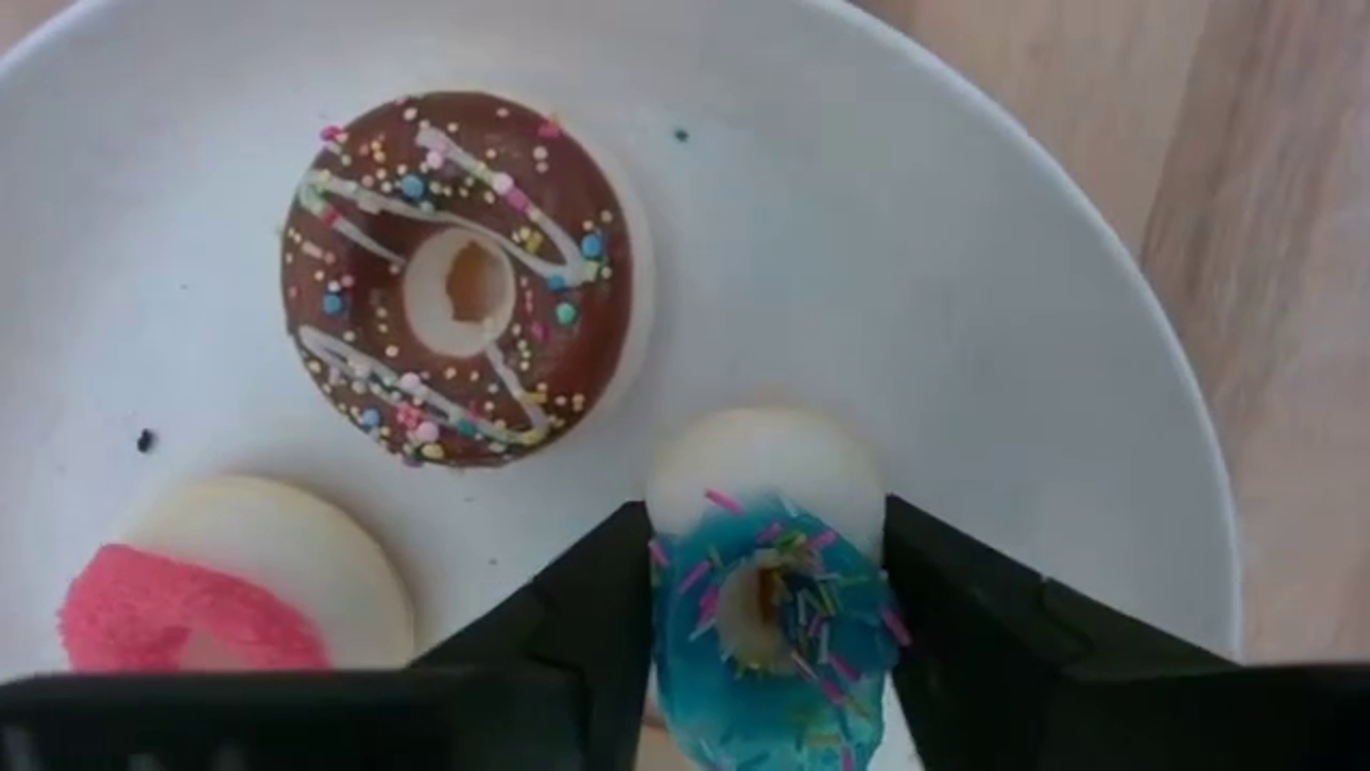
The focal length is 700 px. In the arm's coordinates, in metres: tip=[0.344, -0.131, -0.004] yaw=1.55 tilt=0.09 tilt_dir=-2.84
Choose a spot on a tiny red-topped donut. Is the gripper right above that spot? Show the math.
Tiny red-topped donut: pixel (232, 611)
Going straight down, the gripper lands at: (754, 513)
Error right in the picture ≈ -0.073 m
Error up in the picture ≈ -0.007 m
Picture right, in the arm's axes = (cos(yaw), sin(yaw)) = (cos(1.55), sin(1.55)) = (0.021, 1.000)
Picture up, in the arm's axes = (-sin(yaw), cos(yaw)) = (-1.000, 0.021)
Move = error right · picture right + error up · picture up = -0.073 · (0.021, 1.000) + (-0.007) · (-1.000, 0.021) = (0.005, -0.073) m
Target = tip + move = (0.344, -0.131) + (0.005, -0.073) = (0.349, -0.204) m
Distance to move = √(0.005² + (-0.073)²) = 0.073 m
Lined up (within 0.02 m)? 0.073 ≥ 0.02, so no
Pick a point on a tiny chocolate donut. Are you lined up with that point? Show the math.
Tiny chocolate donut: pixel (459, 273)
Going straight down, the gripper lands at: (754, 513)
Error right in the picture ≈ -0.040 m
Error up in the picture ≈ 0.038 m
Picture right, in the arm's axes = (cos(yaw), sin(yaw)) = (cos(1.55), sin(1.55)) = (0.021, 1.000)
Picture up, in the arm's axes = (-sin(yaw), cos(yaw)) = (-1.000, 0.021)
Move = error right · picture right + error up · picture up = -0.040 · (0.021, 1.000) + 0.038 · (-1.000, 0.021) = (-0.039, -0.039) m
Target = tip + move = (0.344, -0.131) + (-0.039, -0.039) = (0.305, -0.170) m
Distance to move = √((-0.039)² + (-0.039)²) = 0.055 m
Lined up (within 0.02 m)? 0.055 ≥ 0.02, so no
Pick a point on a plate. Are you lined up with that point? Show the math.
Plate: pixel (1007, 322)
Going straight down, the gripper lands at: (754, 513)
Error right in the picture ≈ 0.030 m
Error up in the picture ≈ 0.033 m
Picture right, in the arm's axes = (cos(yaw), sin(yaw)) = (cos(1.55), sin(1.55)) = (0.021, 1.000)
Picture up, in the arm's axes = (-sin(yaw), cos(yaw)) = (-1.000, 0.021)
Move = error right · picture right + error up · picture up = 0.030 · (0.021, 1.000) + 0.033 · (-1.000, 0.021) = (-0.032, 0.031) m
Target = tip + move = (0.344, -0.131) + (-0.032, 0.031) = (0.312, -0.100) m
Distance to move = √((-0.032)² + 0.031²) = 0.045 m
Lined up (within 0.02 m)? 0.045 ≥ 0.02, so no
